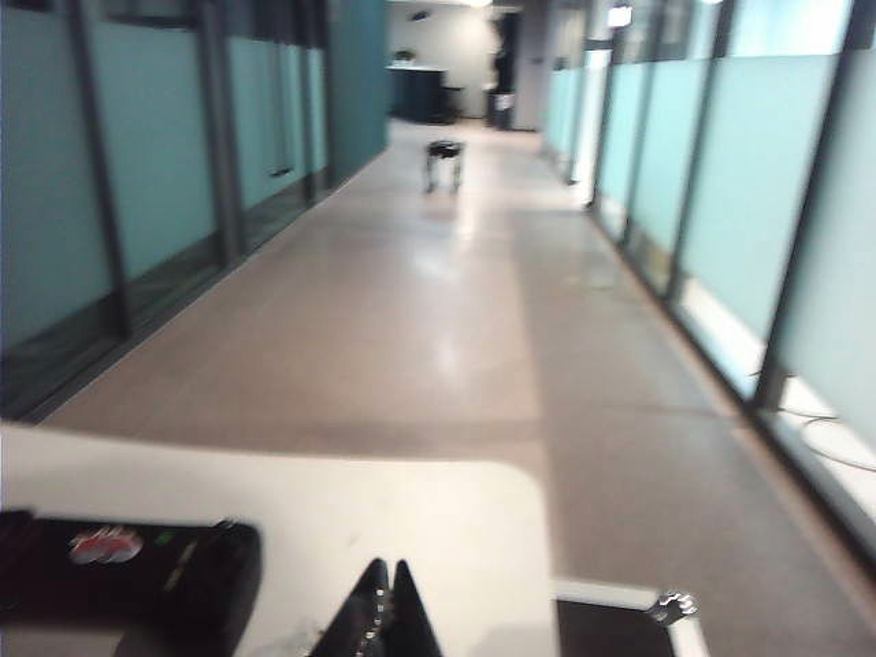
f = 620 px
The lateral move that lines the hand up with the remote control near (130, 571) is 210 millimeters to the left.
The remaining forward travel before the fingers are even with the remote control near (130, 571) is 209 millimeters.
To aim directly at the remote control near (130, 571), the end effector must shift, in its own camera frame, down.
